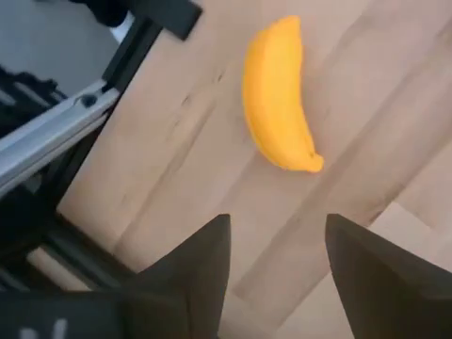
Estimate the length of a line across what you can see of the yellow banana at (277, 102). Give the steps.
Physical span ~ 8.4 cm
Edges: (265, 28), (289, 170)
Span in pixels = sqrt((289 - 265)**2 + (170 - 28)**2) = 144 px
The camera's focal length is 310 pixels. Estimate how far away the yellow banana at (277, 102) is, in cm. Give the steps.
Depth = focal length * physical span / span in pixels = 310 * 8.4 / 144 = 18.1 cm
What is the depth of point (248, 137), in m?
0.212
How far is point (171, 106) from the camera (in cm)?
21.7
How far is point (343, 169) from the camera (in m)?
0.206
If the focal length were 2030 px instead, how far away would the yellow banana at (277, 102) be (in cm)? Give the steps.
Depth = focal length * physical span / span in pixels = 2030 * 8.4 / 144 = 118.4 cm
